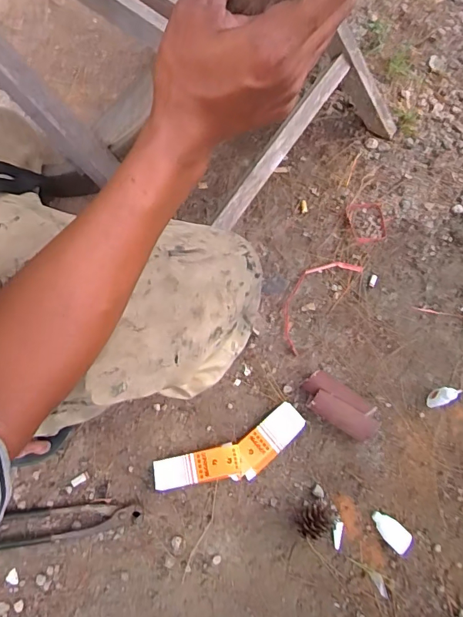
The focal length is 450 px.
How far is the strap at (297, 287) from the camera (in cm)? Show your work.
Edge pixels: (359, 265), (291, 352)
Actual size ~ 18.4 cm
Size in pixels = sqrt((359 - 291)**2 + (352 - 265)**2) = 110 px
Depth = focal length * actual size / size in pixels = 450 * 18.4 / 110 = 75.3 cm
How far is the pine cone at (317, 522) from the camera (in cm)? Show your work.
Edge pixels: (297, 519), (337, 519)
Actual size ~ 5.5 cm
Size in pixels = 337 - 297 = 40 px
Depth = focal length * actual size / size in pixels = 450 * 5.5 / 40 = 61.9 cm
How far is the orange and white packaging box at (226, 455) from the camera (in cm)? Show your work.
Edge pixels: (154, 489), (305, 420)
Actual size ~ 24.2 cm
Size in pixels = sqrt((305 - 154)**2 + (489 - 420)**2) = 166 px
Depth = focal length * actual size / size in pixels = 450 * 24.2 / 166 = 65.6 cm
